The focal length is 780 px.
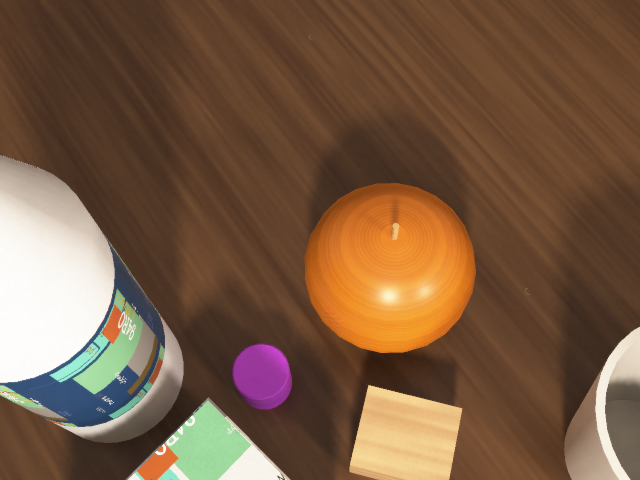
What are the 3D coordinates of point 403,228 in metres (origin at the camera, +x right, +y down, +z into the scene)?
(0.032, -0.004, 0.297)

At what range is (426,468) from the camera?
301 mm

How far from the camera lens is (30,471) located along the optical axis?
329 millimetres

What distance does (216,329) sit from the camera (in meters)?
0.351

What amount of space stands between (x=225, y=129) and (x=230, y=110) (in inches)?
0.44

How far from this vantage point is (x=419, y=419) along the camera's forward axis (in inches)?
12.15

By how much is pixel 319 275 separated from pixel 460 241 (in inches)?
2.23

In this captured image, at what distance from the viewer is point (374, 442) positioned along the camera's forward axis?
30.6 centimetres

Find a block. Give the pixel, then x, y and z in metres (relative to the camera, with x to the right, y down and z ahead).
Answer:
[404,437], at (0.033, 0.077, 0.306)

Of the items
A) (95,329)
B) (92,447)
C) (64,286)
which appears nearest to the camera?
(64,286)

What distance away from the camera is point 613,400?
330mm

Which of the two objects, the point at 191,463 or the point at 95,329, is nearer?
the point at 95,329

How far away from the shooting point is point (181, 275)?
0.361m

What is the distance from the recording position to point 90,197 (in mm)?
378

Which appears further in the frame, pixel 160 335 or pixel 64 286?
pixel 160 335

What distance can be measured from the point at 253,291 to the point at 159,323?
0.210 feet

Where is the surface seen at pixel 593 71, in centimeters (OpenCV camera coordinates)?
(13.9, -8.6, 40.0)

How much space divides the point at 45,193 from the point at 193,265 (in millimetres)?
160
